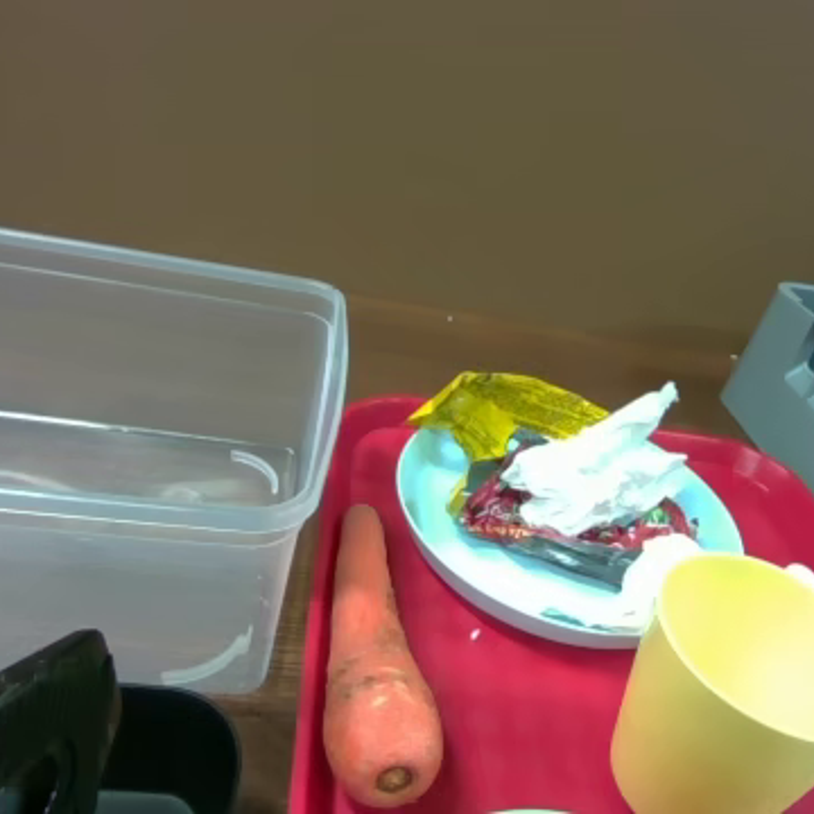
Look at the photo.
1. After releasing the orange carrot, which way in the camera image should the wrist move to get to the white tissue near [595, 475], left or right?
Right
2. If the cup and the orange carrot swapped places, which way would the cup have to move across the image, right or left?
Left
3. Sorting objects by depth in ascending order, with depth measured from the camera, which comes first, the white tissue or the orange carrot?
The orange carrot
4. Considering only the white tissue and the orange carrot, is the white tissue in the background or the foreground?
The background
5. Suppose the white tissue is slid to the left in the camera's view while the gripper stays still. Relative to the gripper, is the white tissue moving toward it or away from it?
Toward it
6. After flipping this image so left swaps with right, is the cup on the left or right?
Left
